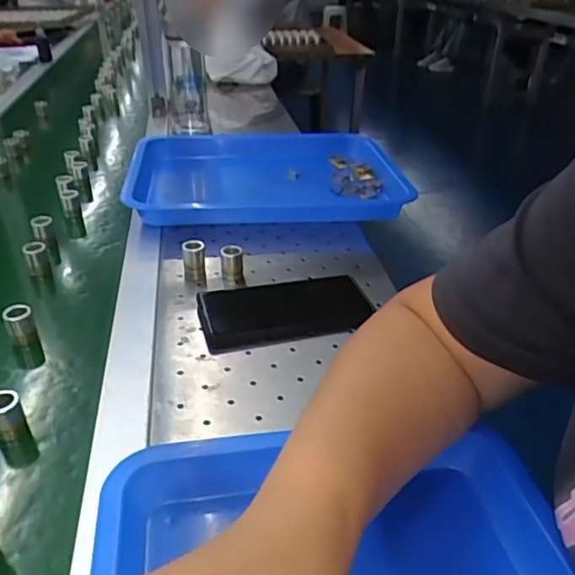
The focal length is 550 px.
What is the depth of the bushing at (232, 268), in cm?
58.6
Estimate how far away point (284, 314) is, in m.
0.533
